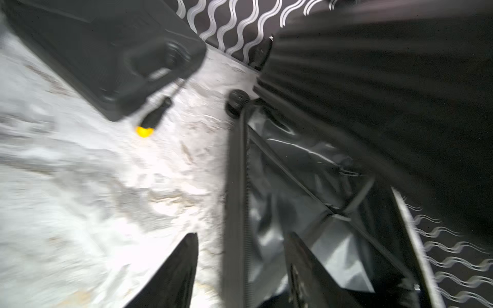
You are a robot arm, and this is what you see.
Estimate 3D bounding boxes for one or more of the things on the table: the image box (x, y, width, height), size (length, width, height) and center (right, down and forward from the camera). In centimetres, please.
- black yellow screwdriver: [136, 79, 51, 59]; [12.5, 2.2, 2.3]; [-15.6, -7.7, 31.6] cm

